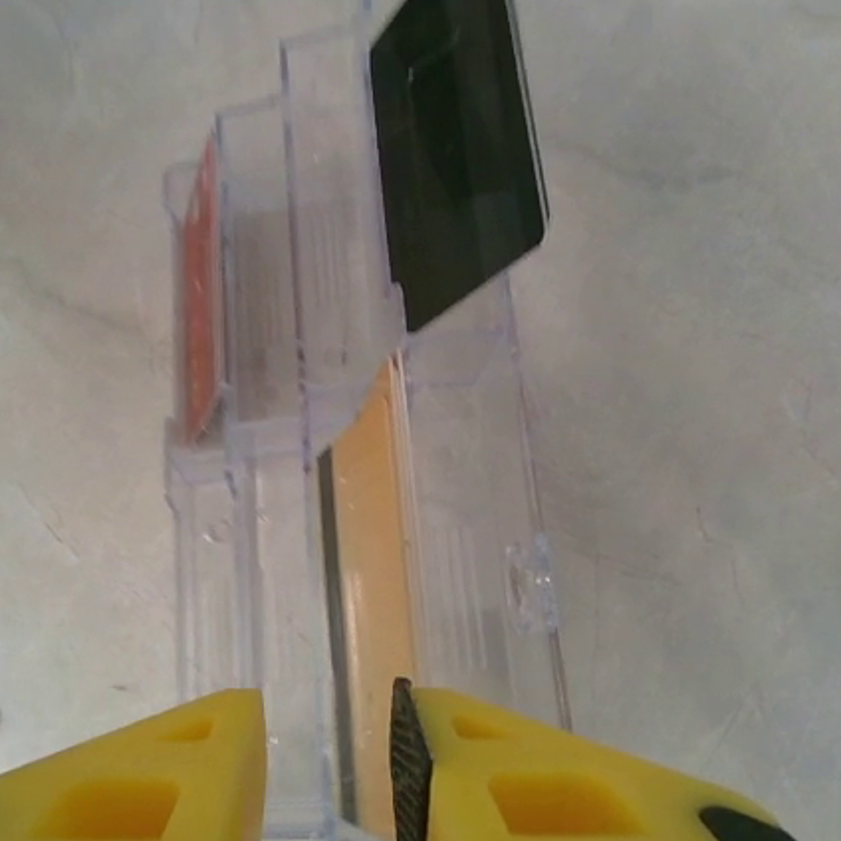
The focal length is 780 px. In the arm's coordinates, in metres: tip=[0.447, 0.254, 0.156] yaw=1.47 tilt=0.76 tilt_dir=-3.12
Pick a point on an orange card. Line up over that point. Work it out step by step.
Orange card: at (379, 556)
Spot straight below the gripper: (372, 706)
Error right in the image: about 0.003 m
Error up in the image: about 0.028 m
Image right, in the arm's axes = (cos(yaw), sin(yaw)) = (cos(1.47), sin(1.47)) = (0.101, 0.995)
Image up, in the arm's axes = (-sin(yaw), cos(yaw)) = (-0.995, 0.101)
Move = error right * image right + error up * image up = 0.003 * (0.101, 0.995) + 0.028 * (-0.995, 0.101) = (-0.028, 0.006) m
Goal = tip + move = (0.447, 0.254) + (-0.028, 0.006) = (0.419, 0.260) m
Length of the move = sqrt((-0.028)^2 + 0.006^2) = 0.029 m
Already lined up (within 0.02 m)? 0.029 >= 0.02, so no
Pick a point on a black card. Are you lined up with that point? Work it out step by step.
Black card: at (459, 137)
Spot straight below the gripper: (372, 706)
Error right in the image: about 0.024 m
Error up in the image: about 0.113 m
Image right, in the arm's axes = (cos(yaw), sin(yaw)) = (cos(1.47), sin(1.47)) = (0.101, 0.995)
Image up, in the arm's axes = (-sin(yaw), cos(yaw)) = (-0.995, 0.101)
Move = error right * image right + error up * image up = 0.024 * (0.101, 0.995) + 0.113 * (-0.995, 0.101) = (-0.110, 0.035) m
Goal = tip + move = (0.447, 0.254) + (-0.110, 0.035) = (0.337, 0.289) m
Length of the move = sqrt((-0.110)^2 + 0.035^2) = 0.115 m
Lined up (within 0.02 m)? 0.115 >= 0.02, so no
